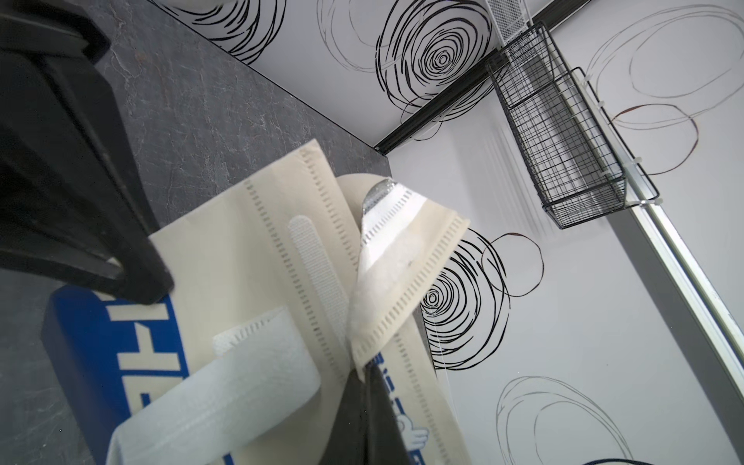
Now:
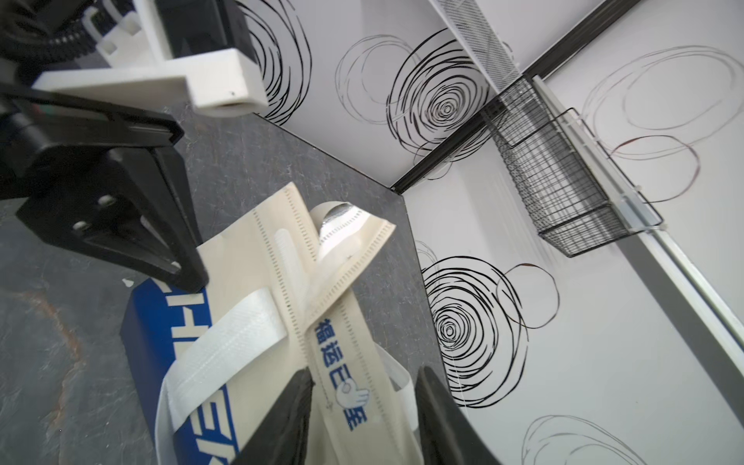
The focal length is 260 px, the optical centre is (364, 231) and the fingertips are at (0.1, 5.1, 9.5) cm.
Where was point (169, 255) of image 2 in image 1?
[101, 249]
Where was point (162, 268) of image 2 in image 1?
[91, 272]
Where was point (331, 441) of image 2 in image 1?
out of view
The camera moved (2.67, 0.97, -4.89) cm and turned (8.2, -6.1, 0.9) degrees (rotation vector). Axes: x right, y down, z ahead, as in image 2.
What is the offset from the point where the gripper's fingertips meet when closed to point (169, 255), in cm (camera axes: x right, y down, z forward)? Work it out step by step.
Same point in image 1: (101, 249)
Lens distortion: small
Without the rotation = (101, 249) rotated by (-8.2, 6.1, -0.9) degrees = (148, 287)
Shift in y = 287 − 255 = 32 px
Pixels from centre = 287 − 231 = 56 px
Depth = (focal length × move down − pixels from centre × move ahead) / shift = (260 × 0.97 − 56 × (-4.89)) / 32 = (252.2 − (-273.84)) / 32 = 526.04 / 32 = 16.4 cm
Right of the camera = (x − centre x) × depth / focal length = (169 − 364) × 16.4 / 260 = -12.3 cm
Down from the camera = (y − centre y) × depth / focal length = (255 − 231) × 16.4 / 260 = 1.5 cm
From the fingertips = (right, down, depth) − fingertips = (-12.3, 1.5, 16.4) − (0.1, 5.1, 9.5) = (-12.4, -3.6, 6.9) cm
If I closed now, would that point be between the fingertips? no
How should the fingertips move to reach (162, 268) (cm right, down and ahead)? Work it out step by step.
Same point in image 1: (91, 272)
Lens distortion: small
Without the rotation = (91, 272) rotated by (-8.2, 6.1, -0.9) degrees = (137, 309)
Shift in y = 309 − 268 = 41 px
Pixels from centre = 309 − 231 = 78 px
Depth = (focal length × move down − pixels from centre × move ahead) / shift = (260 × 0.97 − 78 × (-4.89)) / 41 = (252.2 − (-381.42)) / 41 = 633.62 / 41 = 15.5 cm
Right of the camera = (x − centre x) × depth / focal length = (162 − 364) × 15.5 / 260 = -12.0 cm
Down from the camera = (y − centre y) × depth / focal length = (268 − 231) × 15.5 / 260 = 2.2 cm
From the fingertips = (right, down, depth) − fingertips = (-12.0, 2.2, 15.5) − (0.1, 5.1, 9.5) = (-12.1, -2.9, 6.0) cm
If I closed now, would that point be between the fingertips? no
